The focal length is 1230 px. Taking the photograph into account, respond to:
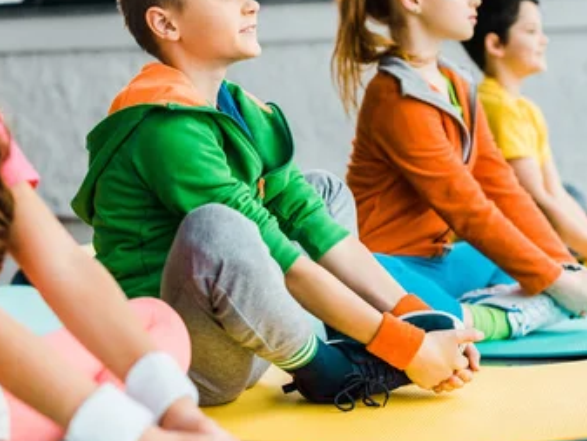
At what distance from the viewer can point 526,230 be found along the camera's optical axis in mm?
2307

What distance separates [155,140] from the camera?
1502mm

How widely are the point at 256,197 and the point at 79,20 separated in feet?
10.4

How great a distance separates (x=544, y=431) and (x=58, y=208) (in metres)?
3.56

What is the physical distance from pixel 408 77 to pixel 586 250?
77cm

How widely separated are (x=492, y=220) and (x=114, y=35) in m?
2.87

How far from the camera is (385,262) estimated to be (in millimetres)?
1955

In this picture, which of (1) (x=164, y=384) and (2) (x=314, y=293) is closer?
(1) (x=164, y=384)

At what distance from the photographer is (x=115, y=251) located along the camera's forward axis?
1579 millimetres

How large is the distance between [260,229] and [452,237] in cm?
89

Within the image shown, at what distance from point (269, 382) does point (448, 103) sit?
2.02ft

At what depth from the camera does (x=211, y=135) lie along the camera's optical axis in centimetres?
153

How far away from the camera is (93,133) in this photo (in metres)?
1.57

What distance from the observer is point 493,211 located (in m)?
2.04

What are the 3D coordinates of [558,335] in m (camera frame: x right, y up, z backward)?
(0.44, -0.19, -2.07)

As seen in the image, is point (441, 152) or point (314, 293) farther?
point (441, 152)

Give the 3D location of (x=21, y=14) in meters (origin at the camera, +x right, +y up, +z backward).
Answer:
(-1.05, 0.79, -4.70)

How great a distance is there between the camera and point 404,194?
2164mm

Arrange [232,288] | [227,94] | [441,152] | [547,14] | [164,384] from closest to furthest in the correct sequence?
[164,384]
[232,288]
[227,94]
[441,152]
[547,14]

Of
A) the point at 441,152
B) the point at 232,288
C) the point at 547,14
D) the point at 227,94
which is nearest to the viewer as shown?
the point at 232,288

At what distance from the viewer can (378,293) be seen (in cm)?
167

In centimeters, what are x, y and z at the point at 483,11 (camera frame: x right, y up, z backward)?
(43, 47, -281)
